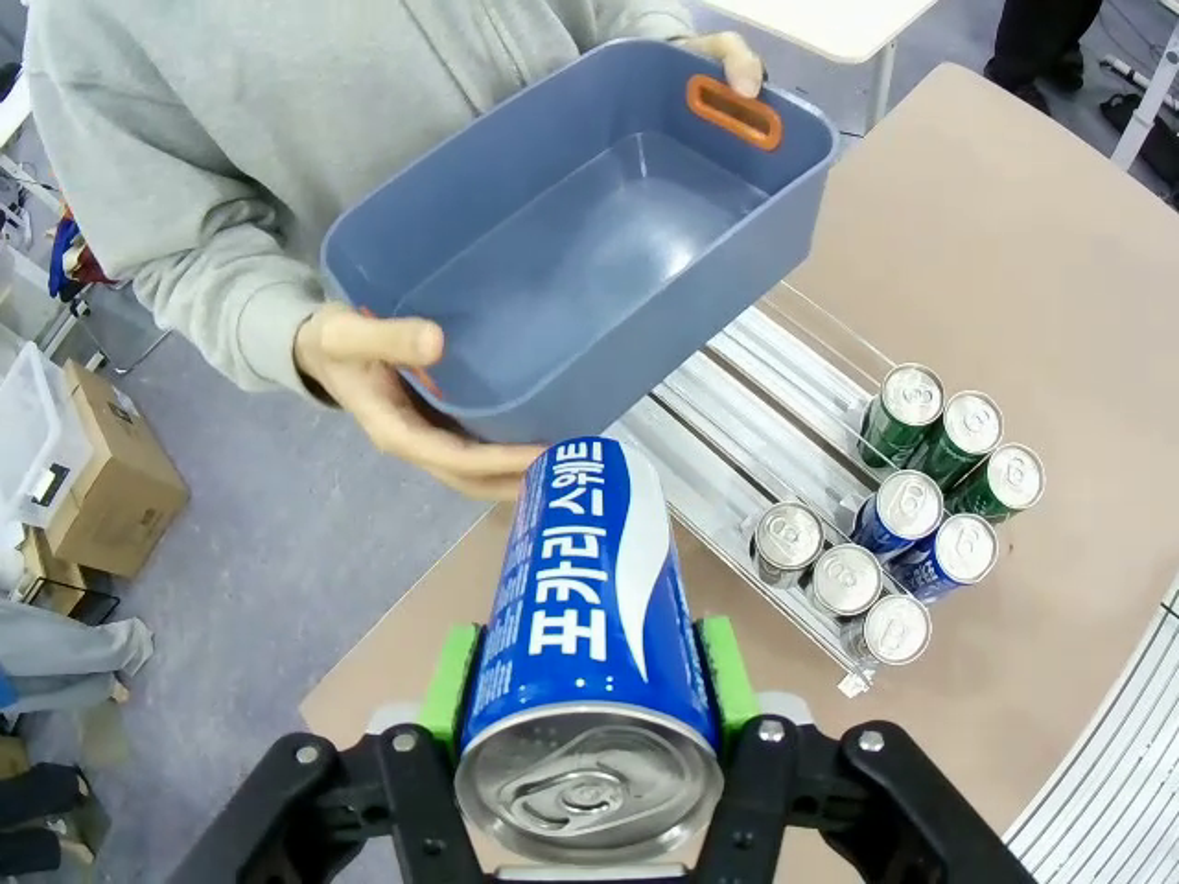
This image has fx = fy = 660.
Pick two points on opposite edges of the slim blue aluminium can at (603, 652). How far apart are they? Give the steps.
Real size ~ 4.3 cm
Edge pixels: (484, 639), (700, 663)
Apparent size = sqrt((700 - 484)**2 + (663 - 639)**2) = 217 px
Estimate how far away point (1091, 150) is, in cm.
65.5
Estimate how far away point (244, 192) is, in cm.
43.1
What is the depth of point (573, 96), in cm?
42.7
